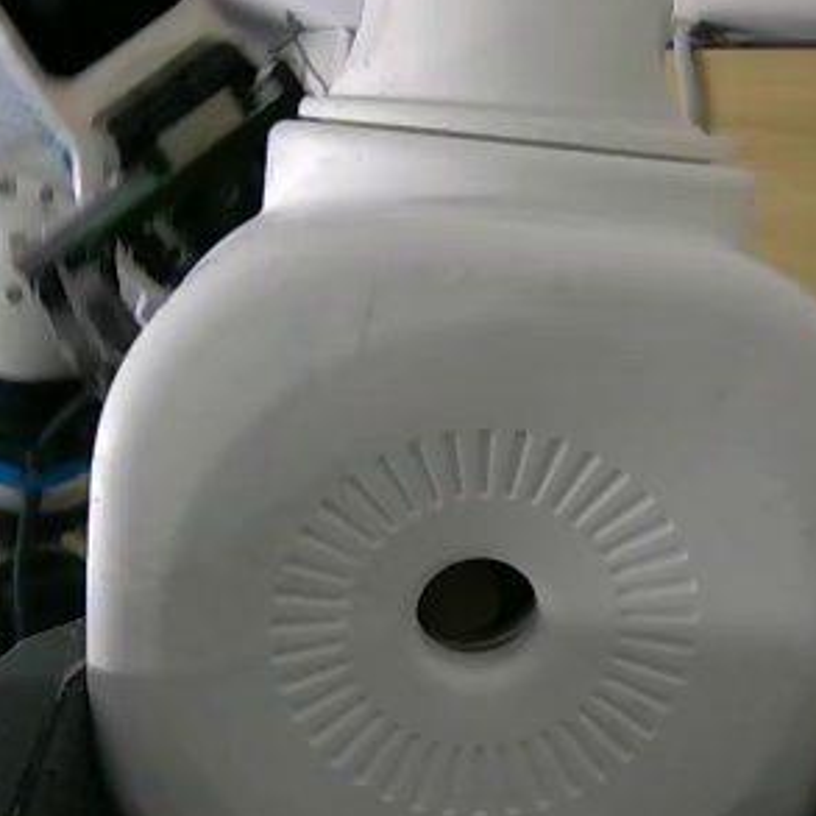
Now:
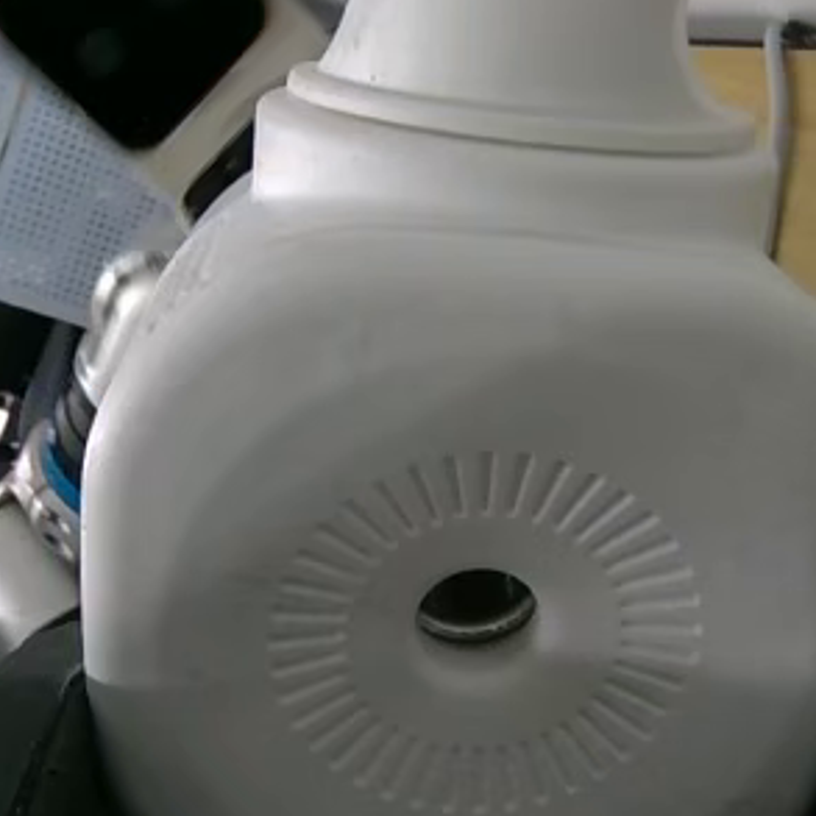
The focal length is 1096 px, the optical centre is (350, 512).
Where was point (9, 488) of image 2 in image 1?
moved
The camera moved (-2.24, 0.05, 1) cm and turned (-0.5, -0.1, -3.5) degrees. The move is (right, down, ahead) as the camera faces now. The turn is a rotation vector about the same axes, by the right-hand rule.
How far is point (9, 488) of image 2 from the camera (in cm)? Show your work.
Match in image 1: it moved, so can't triangulate
Depth by eye ≈ 33.3 cm
